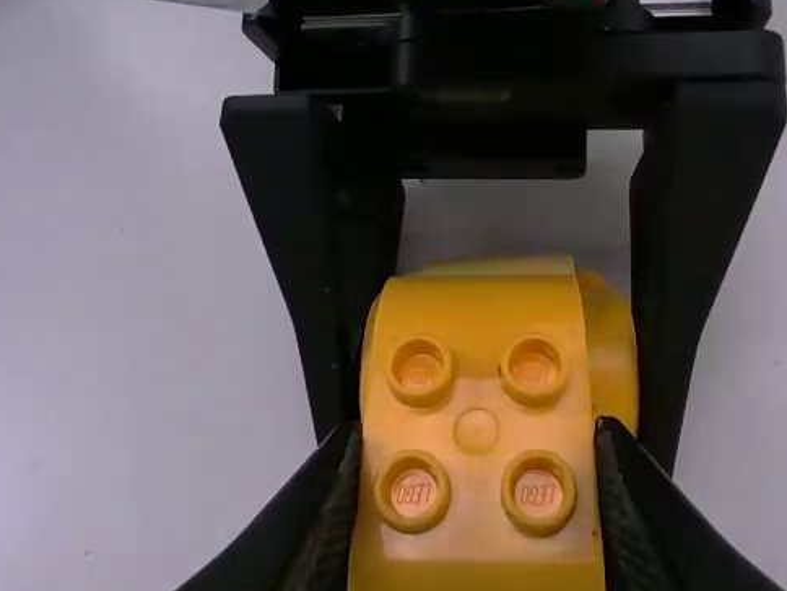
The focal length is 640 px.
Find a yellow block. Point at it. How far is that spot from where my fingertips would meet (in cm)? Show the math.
Where the fingertips would meet: pixel (481, 456), depth ≈ 9.5 cm
Yellow block: pixel (477, 533), depth ≈ 8.4 cm
Ahead = object depth - fingertip depth = 8.4 - 9.5 = -1.1 cm
Right of the fingertips ≈ -0.1 cm
Down from the fingertips ≈ 0.6 cm
Distance = √(ahead² + right² + down²) = √((-1.1)² + (-0.1)² + 0.6²) = 1.3 cm
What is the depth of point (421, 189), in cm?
19.4
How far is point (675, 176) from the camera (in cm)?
10.5
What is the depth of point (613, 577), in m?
0.080
